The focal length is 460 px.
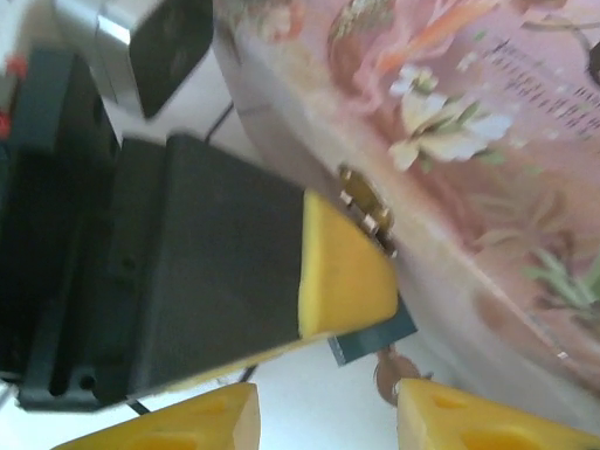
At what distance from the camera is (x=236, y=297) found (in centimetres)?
9.5

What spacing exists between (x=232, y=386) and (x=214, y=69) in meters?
0.24

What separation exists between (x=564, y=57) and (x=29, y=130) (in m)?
0.13

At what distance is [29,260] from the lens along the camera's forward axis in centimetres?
8.3

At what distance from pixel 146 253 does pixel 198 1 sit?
8.4cm

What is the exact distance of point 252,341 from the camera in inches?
3.67

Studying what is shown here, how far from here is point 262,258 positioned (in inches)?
3.91

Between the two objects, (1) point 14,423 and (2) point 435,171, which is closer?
(2) point 435,171

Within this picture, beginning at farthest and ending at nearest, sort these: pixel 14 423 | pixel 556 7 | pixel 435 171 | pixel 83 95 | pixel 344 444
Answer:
pixel 14 423 > pixel 344 444 > pixel 556 7 > pixel 435 171 > pixel 83 95

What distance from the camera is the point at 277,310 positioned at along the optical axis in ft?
0.32

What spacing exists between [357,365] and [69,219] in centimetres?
13.3

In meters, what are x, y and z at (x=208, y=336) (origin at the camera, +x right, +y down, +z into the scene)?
(-0.018, 0.022, 0.091)

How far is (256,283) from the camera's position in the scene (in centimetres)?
9.7

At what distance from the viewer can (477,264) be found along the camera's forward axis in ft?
0.34

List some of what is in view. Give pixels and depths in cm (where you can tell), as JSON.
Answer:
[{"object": "key", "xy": [387, 374]}, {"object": "padlock", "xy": [371, 333], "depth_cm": 12.3}]

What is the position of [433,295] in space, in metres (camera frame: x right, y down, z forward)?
(0.037, 0.019, 0.125)

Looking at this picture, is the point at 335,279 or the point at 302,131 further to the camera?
the point at 302,131

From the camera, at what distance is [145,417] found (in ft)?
0.24
